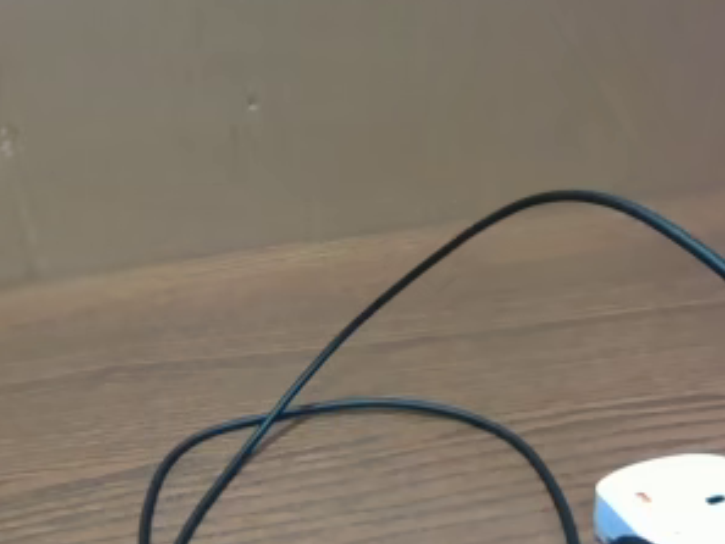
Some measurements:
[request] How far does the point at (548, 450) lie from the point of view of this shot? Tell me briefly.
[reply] It's 39.4 cm away.
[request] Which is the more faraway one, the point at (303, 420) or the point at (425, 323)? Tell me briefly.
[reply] The point at (425, 323) is further away.
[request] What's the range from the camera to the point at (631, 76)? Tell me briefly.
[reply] Roughly 63.0 cm from the viewpoint.
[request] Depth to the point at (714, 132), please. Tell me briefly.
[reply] 65.8 cm.
